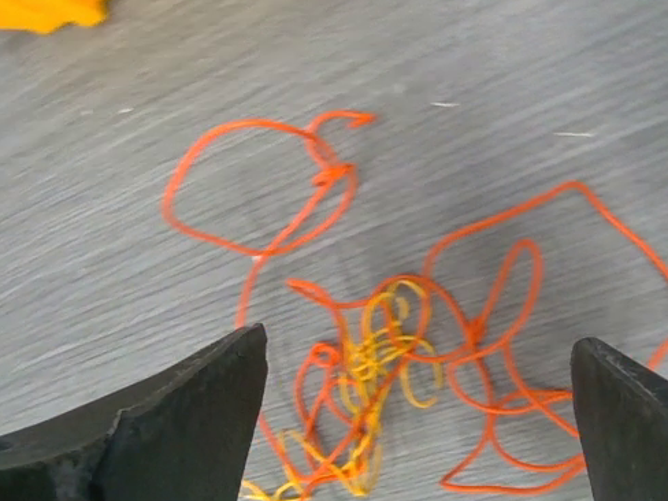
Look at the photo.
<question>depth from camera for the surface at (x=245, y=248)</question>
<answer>24.9 cm</answer>
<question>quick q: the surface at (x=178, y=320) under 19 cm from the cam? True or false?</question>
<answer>false</answer>
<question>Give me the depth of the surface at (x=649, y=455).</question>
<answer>9.0 cm</answer>
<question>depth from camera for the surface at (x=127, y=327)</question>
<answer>27.6 cm</answer>
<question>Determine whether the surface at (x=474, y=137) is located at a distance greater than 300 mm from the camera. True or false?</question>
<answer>false</answer>
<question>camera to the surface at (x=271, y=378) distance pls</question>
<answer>24.4 cm</answer>
